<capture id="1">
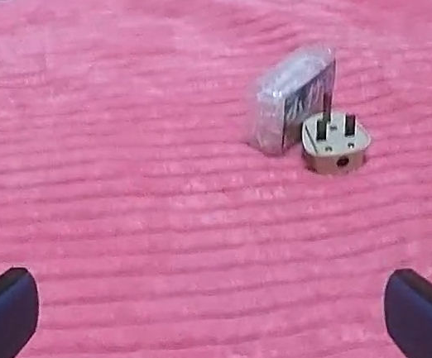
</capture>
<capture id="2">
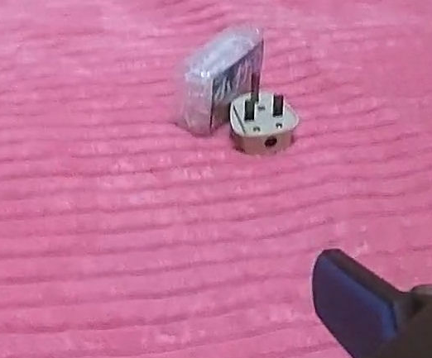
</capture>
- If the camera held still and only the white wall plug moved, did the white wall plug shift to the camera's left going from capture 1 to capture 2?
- yes
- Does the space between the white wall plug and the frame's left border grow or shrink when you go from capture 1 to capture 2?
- shrink
